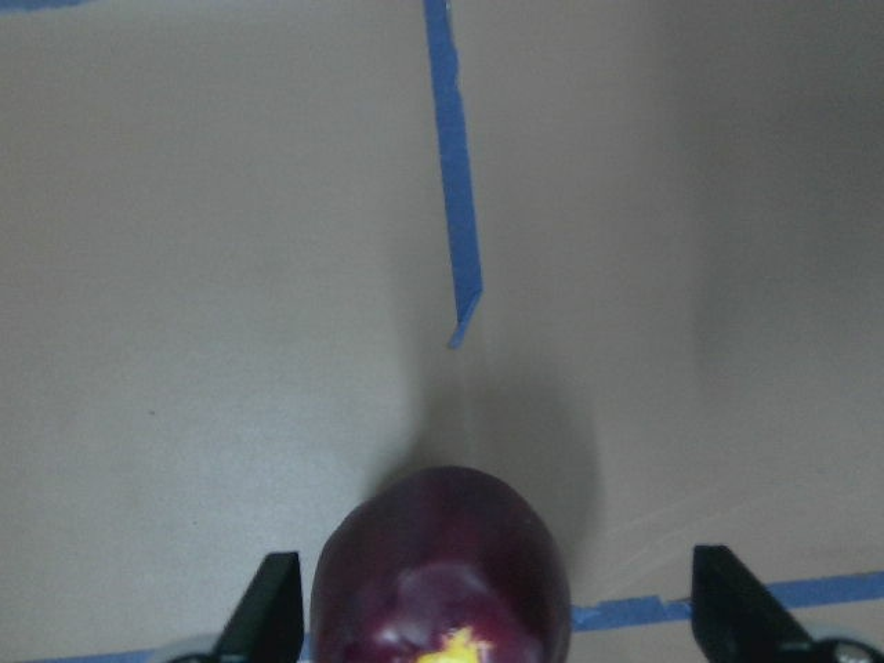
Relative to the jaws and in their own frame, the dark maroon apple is 12 mm to the left, 2 mm down and 0 mm back.
